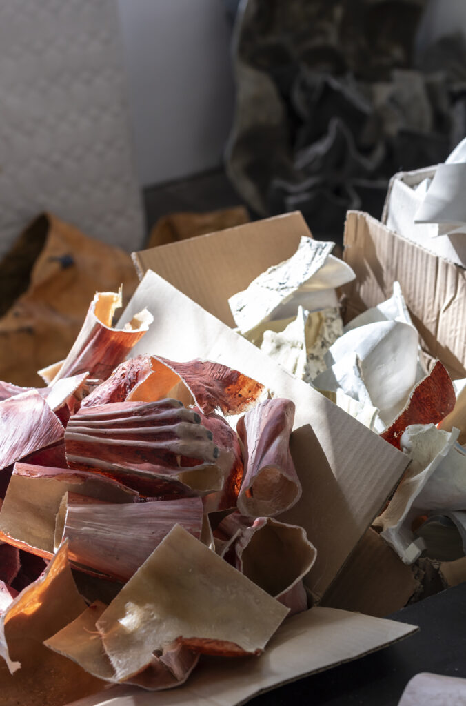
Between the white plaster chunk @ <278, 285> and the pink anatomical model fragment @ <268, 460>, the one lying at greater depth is the white plaster chunk.
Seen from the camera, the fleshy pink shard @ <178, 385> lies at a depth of 115.9cm.
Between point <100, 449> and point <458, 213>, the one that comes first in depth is point <100, 449>.
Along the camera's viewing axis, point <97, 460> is 102.7cm out.
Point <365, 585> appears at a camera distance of 109.7cm.
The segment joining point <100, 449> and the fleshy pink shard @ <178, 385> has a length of 16.0cm.
